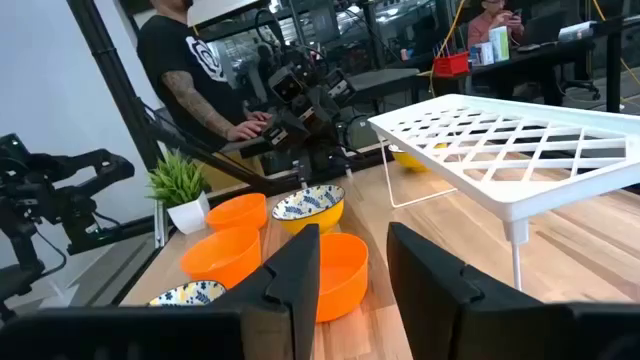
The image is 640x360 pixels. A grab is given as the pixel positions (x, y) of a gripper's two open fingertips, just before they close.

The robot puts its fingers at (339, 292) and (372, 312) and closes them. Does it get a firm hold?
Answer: Yes

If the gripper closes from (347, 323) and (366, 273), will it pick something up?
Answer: No

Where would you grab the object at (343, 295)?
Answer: [[318, 323], [381, 280]]

